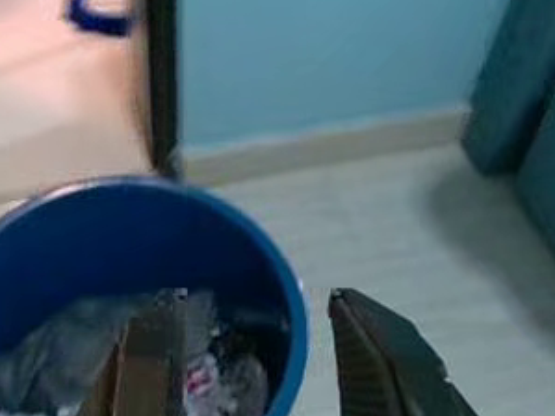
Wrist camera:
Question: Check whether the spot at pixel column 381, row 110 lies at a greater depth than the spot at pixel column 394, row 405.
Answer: Yes.

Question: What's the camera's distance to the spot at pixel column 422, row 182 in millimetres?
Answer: Somewhere near 1070 mm.

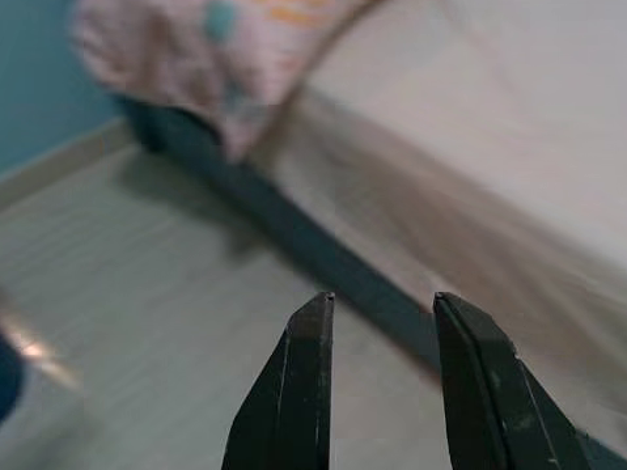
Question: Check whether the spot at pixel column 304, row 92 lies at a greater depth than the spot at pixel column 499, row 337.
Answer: Yes.

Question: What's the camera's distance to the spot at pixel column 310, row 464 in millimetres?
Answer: Somewhere near 68 mm.

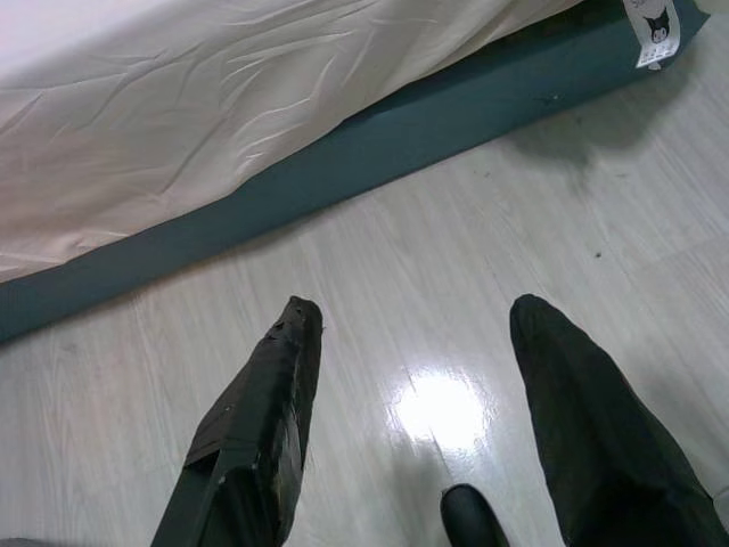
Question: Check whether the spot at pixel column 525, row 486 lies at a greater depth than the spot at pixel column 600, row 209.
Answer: No.

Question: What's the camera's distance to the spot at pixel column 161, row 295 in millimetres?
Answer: Somewhere near 794 mm.

